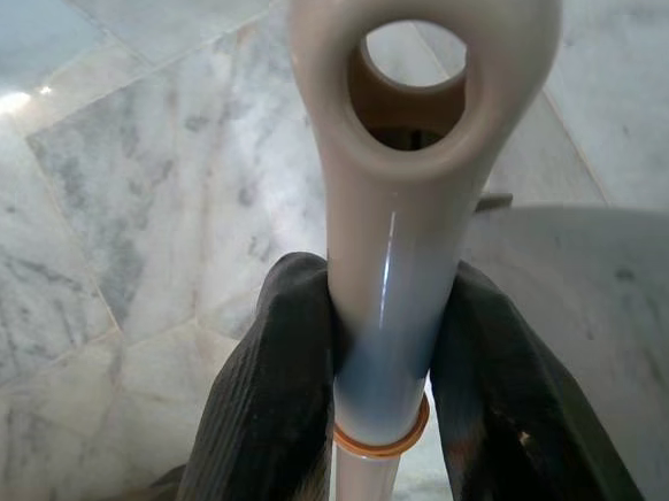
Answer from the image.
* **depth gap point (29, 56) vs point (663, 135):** 0.10 m.
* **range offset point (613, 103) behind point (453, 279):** 0.50 m.
